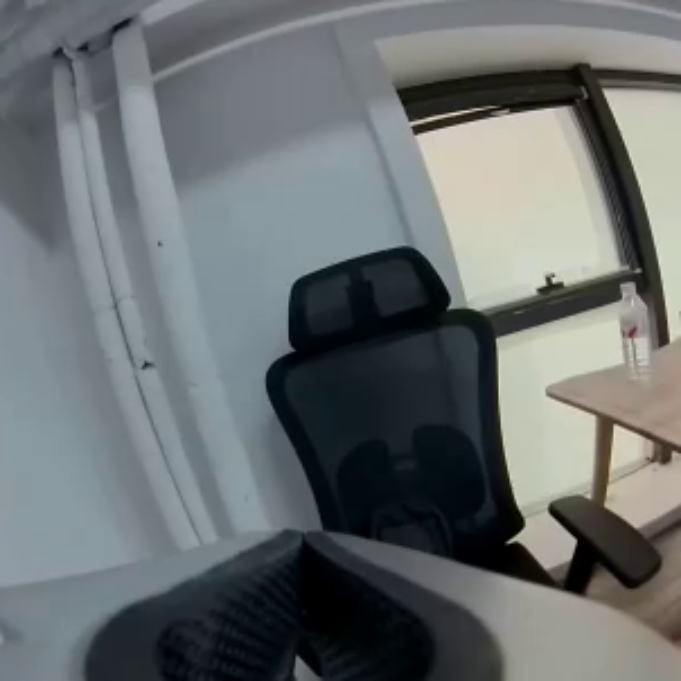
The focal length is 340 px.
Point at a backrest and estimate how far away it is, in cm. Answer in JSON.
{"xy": [384, 400], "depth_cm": 74.3}
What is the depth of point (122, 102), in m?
0.65
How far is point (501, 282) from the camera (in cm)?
113.7
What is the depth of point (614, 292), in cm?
103.5
